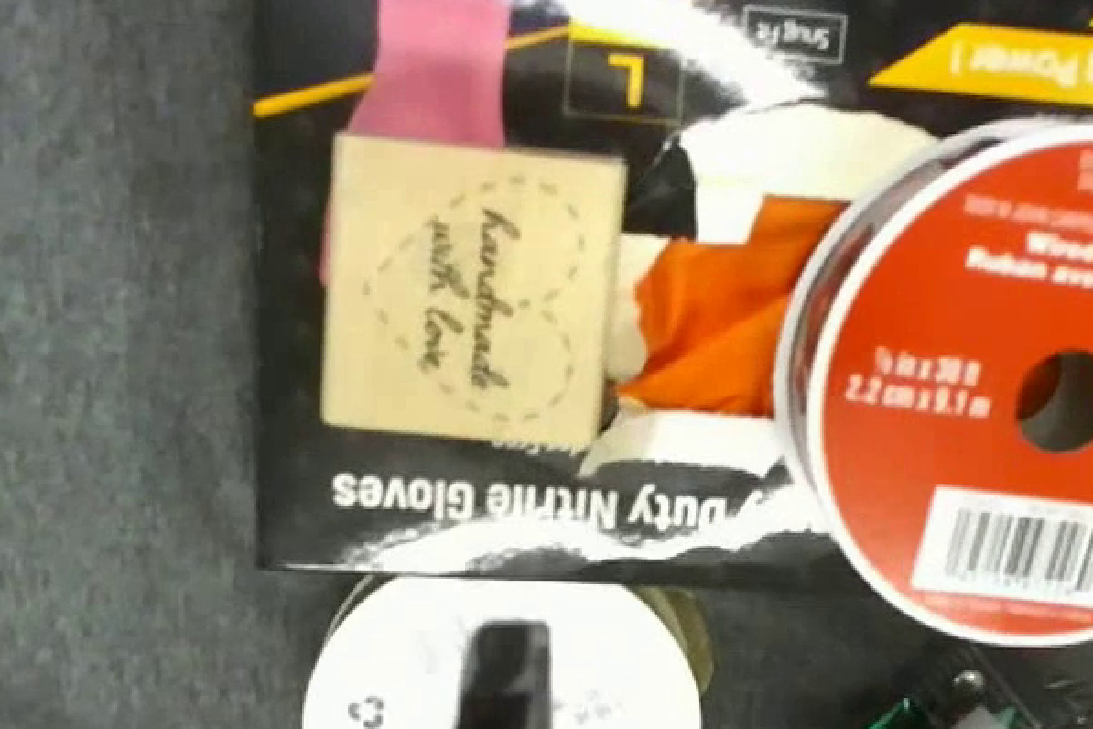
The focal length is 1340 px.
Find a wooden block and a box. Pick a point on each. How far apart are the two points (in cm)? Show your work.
Wooden block: pixel (471, 228), depth ≈ 23.7 cm
Box: pixel (755, 66), depth ≈ 25.6 cm
Offset across the image ≈ 6.2 cm
Depth offset = 25.6 - 23.7 = 1.9 cm
Total distance = √(offset across the image² + depth offset²) = √(6.2² + 1.9²) = 6.5 cm
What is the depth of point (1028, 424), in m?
0.258
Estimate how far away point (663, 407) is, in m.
0.274
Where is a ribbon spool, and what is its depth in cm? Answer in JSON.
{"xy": [1048, 328], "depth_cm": 24.7}
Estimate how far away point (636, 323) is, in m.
0.267
